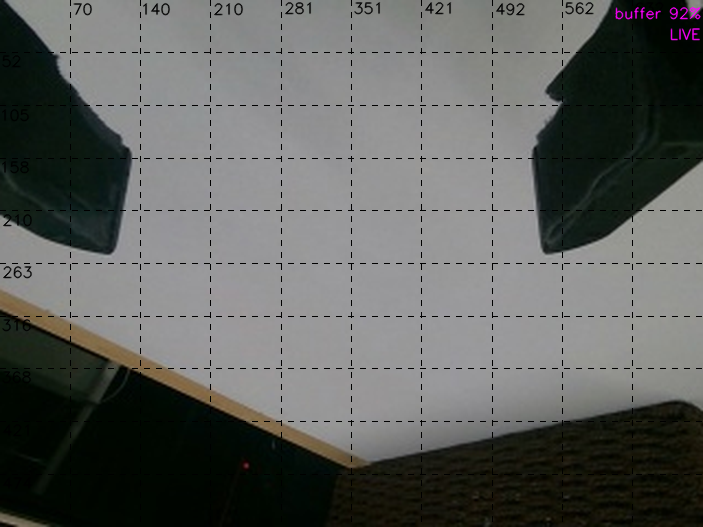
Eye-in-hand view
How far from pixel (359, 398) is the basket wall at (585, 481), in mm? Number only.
171

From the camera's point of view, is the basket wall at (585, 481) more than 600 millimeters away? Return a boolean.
false

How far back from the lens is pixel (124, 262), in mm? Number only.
304

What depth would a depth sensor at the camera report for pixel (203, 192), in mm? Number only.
238

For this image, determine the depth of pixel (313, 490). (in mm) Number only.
1967

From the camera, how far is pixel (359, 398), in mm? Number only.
385

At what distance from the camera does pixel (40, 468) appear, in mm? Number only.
1410

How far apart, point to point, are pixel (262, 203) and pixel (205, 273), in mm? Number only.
82

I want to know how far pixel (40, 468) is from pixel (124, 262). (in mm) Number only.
1465

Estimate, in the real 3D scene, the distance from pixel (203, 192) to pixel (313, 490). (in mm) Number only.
1985

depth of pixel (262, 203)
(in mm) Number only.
234

